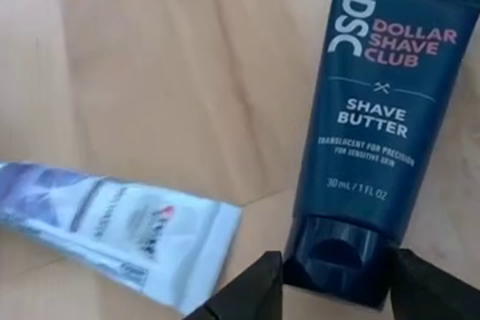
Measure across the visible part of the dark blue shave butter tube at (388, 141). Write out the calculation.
Real span ≈ 3.3 cm
Endpoints: (310, 126), (431, 150)
Apparent span = √((431 − 310)² + (150 − 126)²) = 123 px
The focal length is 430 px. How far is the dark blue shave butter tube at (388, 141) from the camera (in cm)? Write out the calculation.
Distance from the camera = focal length × real span ÷ apparent span = 430 × 3.3 ÷ 123 = 11.5 cm
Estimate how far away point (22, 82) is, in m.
0.18
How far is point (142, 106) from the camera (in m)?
0.16
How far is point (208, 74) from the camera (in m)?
0.15
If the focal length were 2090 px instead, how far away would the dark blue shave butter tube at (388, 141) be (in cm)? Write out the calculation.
Distance from the camera = focal length × real span ÷ apparent span = 2090 × 3.3 ÷ 123 = 56.1 cm
